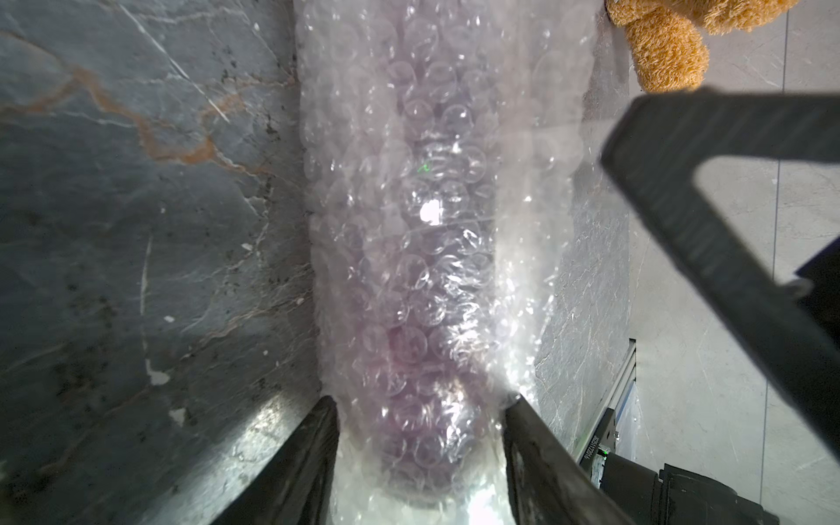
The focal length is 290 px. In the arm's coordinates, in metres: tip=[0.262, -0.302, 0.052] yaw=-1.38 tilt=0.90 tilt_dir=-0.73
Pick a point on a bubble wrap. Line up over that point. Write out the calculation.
Bubble wrap: pixel (441, 88)
Where the gripper would land: (418, 418)
Error right in the image ≈ -0.014 m, after correcting for the viewing angle (in raw pixels, the point is right of the landing spot)
Error up in the image ≈ 0.086 m
Image right, in the arm's axes = (cos(yaw), sin(yaw)) = (cos(-1.38), sin(-1.38)) = (0.190, -0.982)
Image up, in the arm's axes = (-sin(yaw), cos(yaw)) = (0.982, 0.190)
Move = error right × image right + error up × image up = -0.014 × (0.190, -0.982) + 0.086 × (0.982, 0.190) = (0.082, 0.030) m
Goal = tip + move = (0.262, -0.302) + (0.082, 0.030) = (0.344, -0.272) m
Length of the move = √(0.082² + 0.030²) = 0.087 m
Lined up before the move (within 0.02 m)? 0.087 ≥ 0.02, so no
